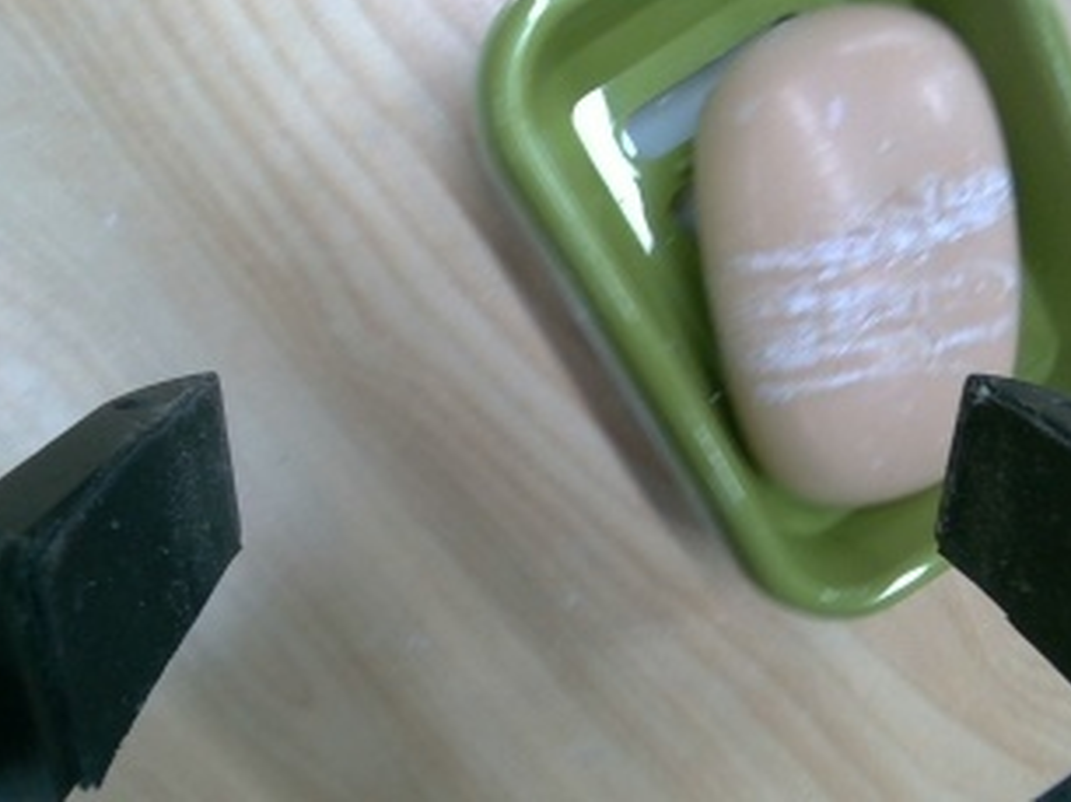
Input: If a marble started at the soap and rolled straight toward the left edge of the photo, would it cross the photo's centre line?
(A) no
(B) yes
Output: B
Input: Suppose two copies of the soap slid sideways at the same speed in opposite directions. Which way, left or right, is the one that exits the photo first going?
(A) left
(B) right
Output: B
